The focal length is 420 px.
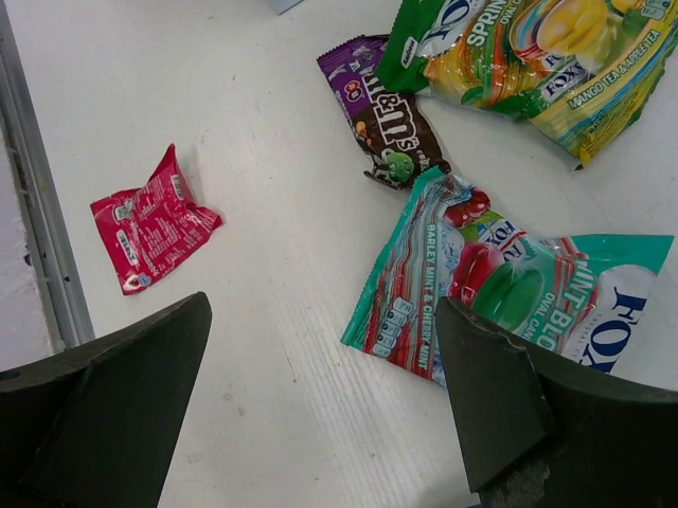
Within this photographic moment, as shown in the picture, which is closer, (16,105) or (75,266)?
(75,266)

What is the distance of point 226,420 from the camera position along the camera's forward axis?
306 millimetres

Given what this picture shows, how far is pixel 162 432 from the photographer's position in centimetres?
11.2

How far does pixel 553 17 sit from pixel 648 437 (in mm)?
269

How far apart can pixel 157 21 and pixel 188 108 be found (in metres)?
0.099

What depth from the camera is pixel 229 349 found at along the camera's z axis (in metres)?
0.313

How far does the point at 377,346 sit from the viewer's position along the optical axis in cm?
26.3

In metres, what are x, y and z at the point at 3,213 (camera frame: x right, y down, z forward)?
(-0.324, -0.045, 0.396)

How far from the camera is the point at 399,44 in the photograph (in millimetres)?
276

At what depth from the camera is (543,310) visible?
22.6cm

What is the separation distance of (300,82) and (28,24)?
1.067 feet

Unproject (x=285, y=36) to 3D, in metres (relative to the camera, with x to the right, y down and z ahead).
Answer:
(-0.044, -0.182, 0.335)

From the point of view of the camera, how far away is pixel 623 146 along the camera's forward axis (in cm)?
25.5

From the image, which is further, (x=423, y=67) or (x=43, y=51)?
(x=43, y=51)

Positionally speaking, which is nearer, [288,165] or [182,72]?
[288,165]

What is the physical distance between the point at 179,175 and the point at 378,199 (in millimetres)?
158

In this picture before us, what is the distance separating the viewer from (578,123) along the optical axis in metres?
0.236

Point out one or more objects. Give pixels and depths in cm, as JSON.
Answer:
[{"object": "teal candy bag", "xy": [477, 286], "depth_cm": 24.4}]
